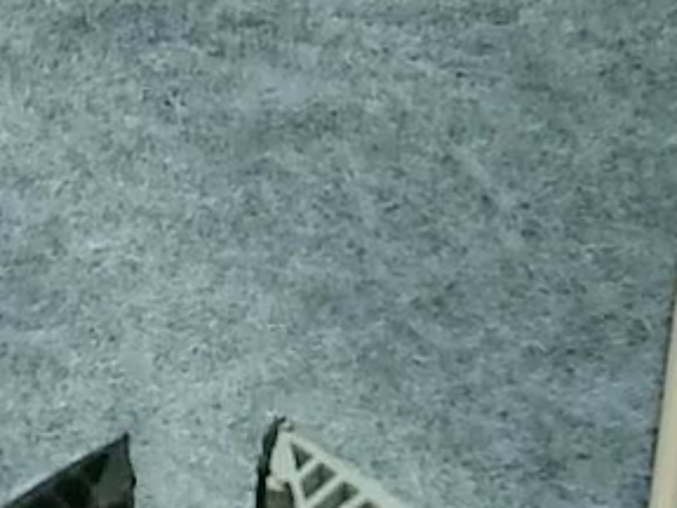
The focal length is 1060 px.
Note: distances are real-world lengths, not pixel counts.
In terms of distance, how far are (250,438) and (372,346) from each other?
27 millimetres

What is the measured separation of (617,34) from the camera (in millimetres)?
203

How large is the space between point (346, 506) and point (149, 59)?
4.40 inches

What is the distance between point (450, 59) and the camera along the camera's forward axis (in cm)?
20.0

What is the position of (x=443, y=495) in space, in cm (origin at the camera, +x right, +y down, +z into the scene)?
(1.8, 4.2, 18.7)

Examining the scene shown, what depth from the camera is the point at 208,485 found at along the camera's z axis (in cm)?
18.4

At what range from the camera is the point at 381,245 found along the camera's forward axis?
0.636ft

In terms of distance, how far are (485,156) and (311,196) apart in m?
0.032

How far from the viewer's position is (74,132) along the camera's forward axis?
0.193m

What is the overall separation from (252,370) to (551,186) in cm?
6.2

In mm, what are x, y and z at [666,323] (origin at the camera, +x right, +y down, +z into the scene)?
(56, 12, 195)

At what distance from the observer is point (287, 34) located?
19.9 cm

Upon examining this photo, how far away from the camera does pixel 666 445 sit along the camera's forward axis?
0.617ft

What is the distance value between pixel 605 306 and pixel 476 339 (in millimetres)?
23

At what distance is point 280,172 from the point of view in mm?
195

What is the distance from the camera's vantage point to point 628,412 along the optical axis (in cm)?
19.2

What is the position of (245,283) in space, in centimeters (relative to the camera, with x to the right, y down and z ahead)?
(-1.7, 0.5, 19.1)

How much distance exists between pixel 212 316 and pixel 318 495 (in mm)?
80
